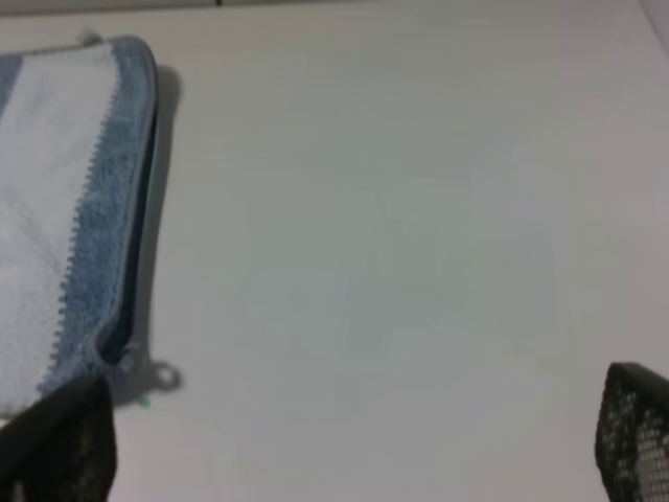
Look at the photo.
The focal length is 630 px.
Which is at a greater distance from the camera, point (x=233, y=429) or the towel at (x=63, y=210)? Answer: The towel at (x=63, y=210)
Out of point (x=431, y=26) and the table at (x=417, y=210), which one is the farther away? Answer: Point (x=431, y=26)
What's the camera's distance to point (x=84, y=139)? Roughly is fine. Answer: 51 centimetres
